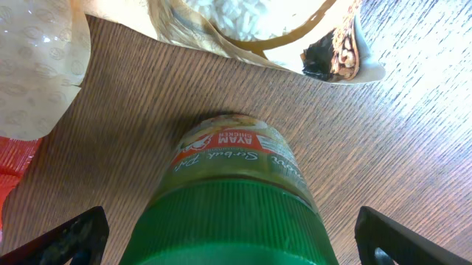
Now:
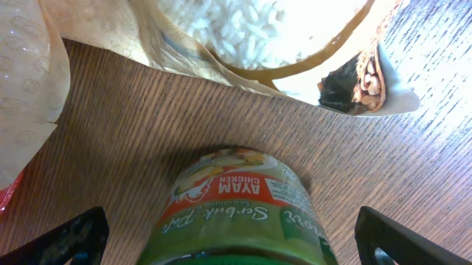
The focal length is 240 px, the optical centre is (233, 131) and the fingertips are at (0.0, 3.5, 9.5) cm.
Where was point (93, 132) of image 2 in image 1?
[105, 99]
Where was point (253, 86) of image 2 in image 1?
[247, 56]
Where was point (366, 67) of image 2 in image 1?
[343, 43]
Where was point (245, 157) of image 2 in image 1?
[240, 120]
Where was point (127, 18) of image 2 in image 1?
out of view
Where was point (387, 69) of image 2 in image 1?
[361, 45]
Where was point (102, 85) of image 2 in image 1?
[114, 57]
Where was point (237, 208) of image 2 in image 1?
[233, 152]
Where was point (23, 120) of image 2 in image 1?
[53, 83]
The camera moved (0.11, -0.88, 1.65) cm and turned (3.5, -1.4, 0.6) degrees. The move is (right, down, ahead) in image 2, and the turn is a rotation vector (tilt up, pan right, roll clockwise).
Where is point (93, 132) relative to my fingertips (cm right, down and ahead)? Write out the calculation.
Same point in image 1: (105, 99)
Lens distortion: small
With the camera's turn undone = (105, 99) rotated by (-3.5, 1.4, -0.6) degrees = (113, 115)
Shift in x = 113 - 93 = 20 px
Pixels from centre = 113 - 233 = -120 px
Depth = (focal length * move right - pixels from centre * move ahead) / shift = (240 * 0.11 - (-120) * 1.65) / 20 = (26.4 - (-198)) / 20 = 224.4 / 20 = 11.2 cm
Right of the camera = (x - centre x) * depth / focal length = (93 - 233) * 11.2 / 240 = -6.5 cm
Down from the camera = (y - centre y) * depth / focal length = (132 - 131) * 11.2 / 240 = 0.0 cm
From the fingertips = (right, down, depth) - fingertips = (-6.5, 0.0, 11.2) - (0.0, 3.5, 9.5) = (-6.5, -3.5, 1.7) cm
Between the fingers? no
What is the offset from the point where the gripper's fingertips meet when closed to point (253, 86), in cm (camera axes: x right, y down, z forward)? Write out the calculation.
Same point in image 1: (247, 56)
Lens distortion: small
With the camera's turn undone = (247, 56) rotated by (-3.5, 1.4, -0.6) degrees = (252, 72)
Shift in y = 72 - 86 = -14 px
Pixels from centre = 72 - 131 = -59 px
Depth = (focal length * move down - pixels from centre * move ahead) / shift = (240 * (-0.88) - (-59) * 1.65) / (-14) = (-211.2 - (-97.35)) / (-14) = -113.85 / (-14) = 8.1 cm
Right of the camera = (x - centre x) * depth / focal length = (253 - 233) * 8.1 / 240 = 0.7 cm
Down from the camera = (y - centre y) * depth / focal length = (86 - 131) * 8.1 / 240 = -1.5 cm
From the fingertips = (right, down, depth) - fingertips = (0.7, -1.5, 8.1) - (0.0, 3.5, 9.5) = (0.7, -5.0, -1.4) cm
Between the fingers? no
